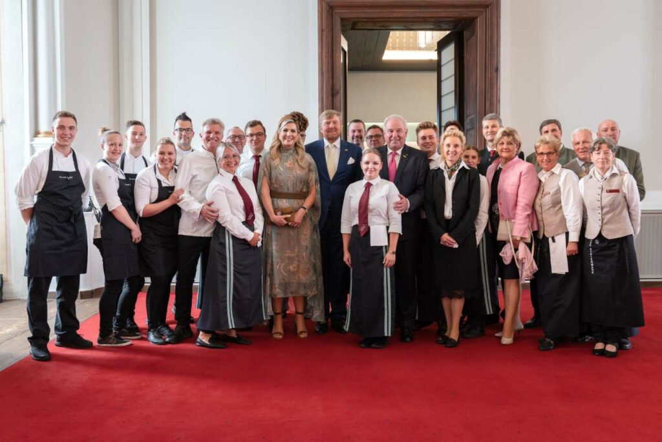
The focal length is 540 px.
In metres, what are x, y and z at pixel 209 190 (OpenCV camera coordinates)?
(-0.78, -0.20, 3.47)

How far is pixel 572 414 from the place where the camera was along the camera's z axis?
237 cm

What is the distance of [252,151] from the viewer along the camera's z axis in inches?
169

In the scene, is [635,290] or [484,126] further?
[484,126]

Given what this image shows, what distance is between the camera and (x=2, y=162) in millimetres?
5059

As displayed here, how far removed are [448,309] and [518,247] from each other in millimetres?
606

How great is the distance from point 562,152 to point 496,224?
136cm

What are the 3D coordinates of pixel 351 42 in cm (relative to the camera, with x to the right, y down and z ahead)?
(40, -346, 1045)

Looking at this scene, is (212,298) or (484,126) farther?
(484,126)

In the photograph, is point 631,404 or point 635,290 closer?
point 631,404

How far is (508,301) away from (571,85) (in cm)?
337

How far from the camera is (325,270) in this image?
12.9ft

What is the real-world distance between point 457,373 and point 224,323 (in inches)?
58.1

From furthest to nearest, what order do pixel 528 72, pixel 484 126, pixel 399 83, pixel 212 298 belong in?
pixel 399 83, pixel 528 72, pixel 484 126, pixel 212 298

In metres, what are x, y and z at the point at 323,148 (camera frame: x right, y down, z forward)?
(-0.05, -0.53, 3.91)

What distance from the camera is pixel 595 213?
3299 mm

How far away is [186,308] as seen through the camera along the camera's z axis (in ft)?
12.1

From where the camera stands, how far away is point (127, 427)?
2256mm

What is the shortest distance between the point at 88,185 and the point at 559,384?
10.0 feet

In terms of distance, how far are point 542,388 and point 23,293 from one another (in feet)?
15.3

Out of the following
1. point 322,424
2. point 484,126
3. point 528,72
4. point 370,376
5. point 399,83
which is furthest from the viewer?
point 399,83

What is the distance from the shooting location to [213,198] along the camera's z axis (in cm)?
345

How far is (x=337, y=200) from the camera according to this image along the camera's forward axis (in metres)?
3.85
